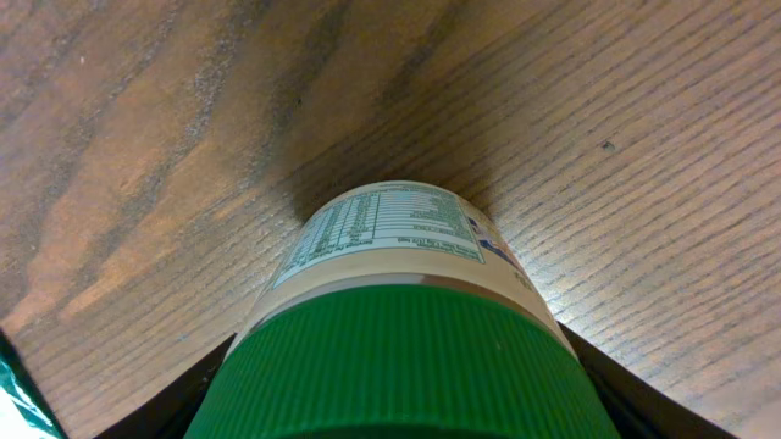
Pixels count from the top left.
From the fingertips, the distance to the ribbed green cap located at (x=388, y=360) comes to 44 mm.
